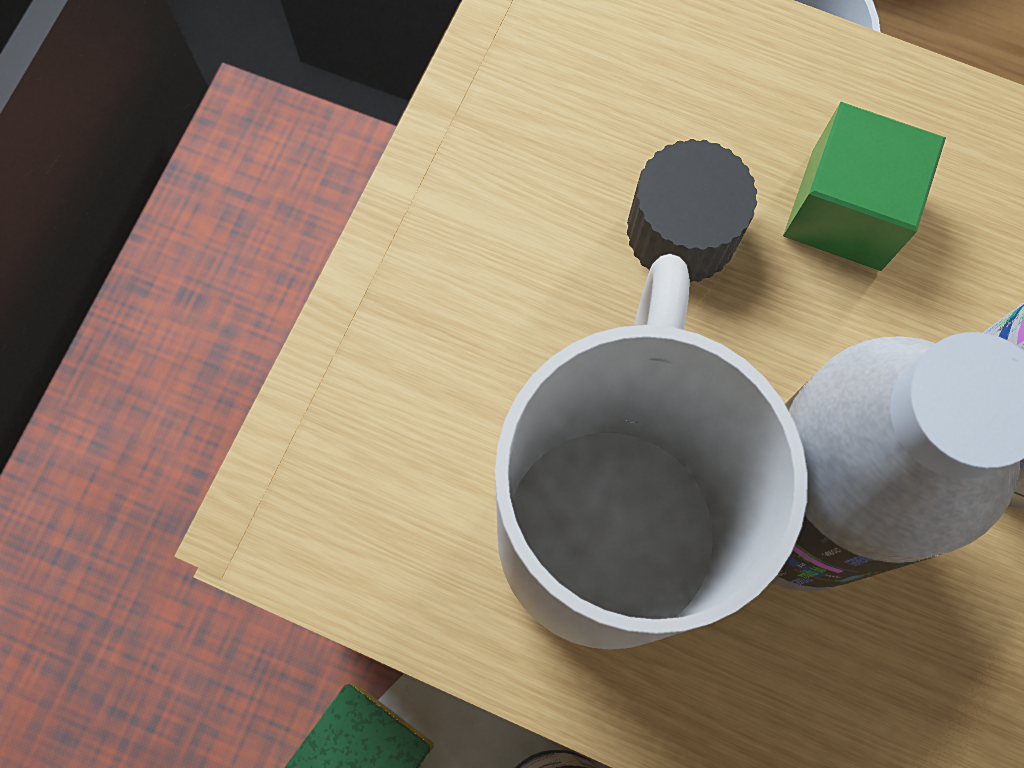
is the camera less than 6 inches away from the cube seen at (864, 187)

Nope

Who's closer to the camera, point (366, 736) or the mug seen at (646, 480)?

The mug seen at (646, 480)

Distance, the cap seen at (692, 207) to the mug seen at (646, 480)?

About 3.7 inches

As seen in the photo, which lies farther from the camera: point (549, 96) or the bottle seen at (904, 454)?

Point (549, 96)

